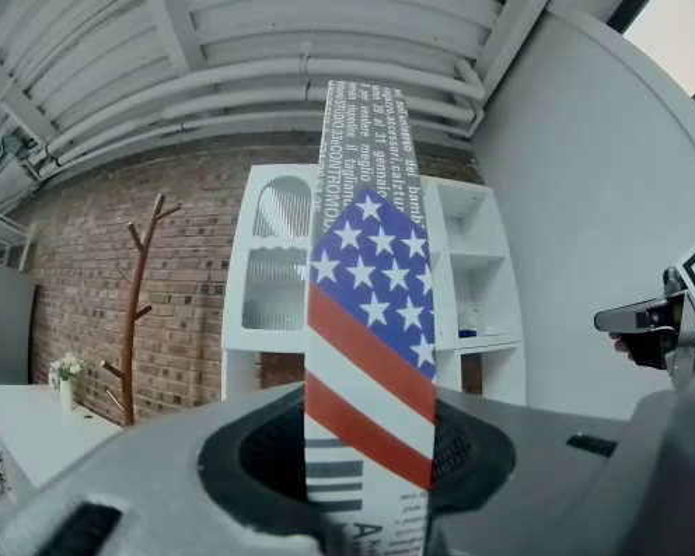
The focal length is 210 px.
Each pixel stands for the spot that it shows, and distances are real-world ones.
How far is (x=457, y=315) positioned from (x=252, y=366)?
2.792ft

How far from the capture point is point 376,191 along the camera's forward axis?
0.099 metres

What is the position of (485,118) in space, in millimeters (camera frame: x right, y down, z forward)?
(983, -1150, 1127)

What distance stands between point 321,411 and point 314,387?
0.010 meters

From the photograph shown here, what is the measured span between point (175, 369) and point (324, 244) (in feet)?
3.753

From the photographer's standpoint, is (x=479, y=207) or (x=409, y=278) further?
(x=479, y=207)

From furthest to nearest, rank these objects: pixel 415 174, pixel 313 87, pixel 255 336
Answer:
pixel 313 87
pixel 255 336
pixel 415 174

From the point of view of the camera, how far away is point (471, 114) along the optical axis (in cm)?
98.2

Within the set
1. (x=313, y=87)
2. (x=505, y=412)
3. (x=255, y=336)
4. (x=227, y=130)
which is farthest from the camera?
(x=227, y=130)

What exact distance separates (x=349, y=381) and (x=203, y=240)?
1.173 metres

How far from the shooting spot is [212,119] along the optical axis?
3.350ft

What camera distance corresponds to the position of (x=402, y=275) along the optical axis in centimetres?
9.1

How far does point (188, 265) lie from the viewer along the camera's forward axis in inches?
36.24

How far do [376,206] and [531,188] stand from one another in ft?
4.270

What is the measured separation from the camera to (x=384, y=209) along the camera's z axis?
0.318ft

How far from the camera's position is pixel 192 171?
43.05 inches

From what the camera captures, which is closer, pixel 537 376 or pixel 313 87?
pixel 537 376

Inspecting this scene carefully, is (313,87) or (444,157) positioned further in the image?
(444,157)

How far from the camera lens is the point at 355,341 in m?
0.082

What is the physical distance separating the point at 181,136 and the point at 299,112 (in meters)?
0.968

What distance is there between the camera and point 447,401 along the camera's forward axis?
0.080m

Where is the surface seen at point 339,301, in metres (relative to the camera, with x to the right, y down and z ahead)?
(-0.003, 0.010, 0.086)

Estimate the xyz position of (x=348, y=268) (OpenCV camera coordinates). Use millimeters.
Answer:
(0, -4, 90)
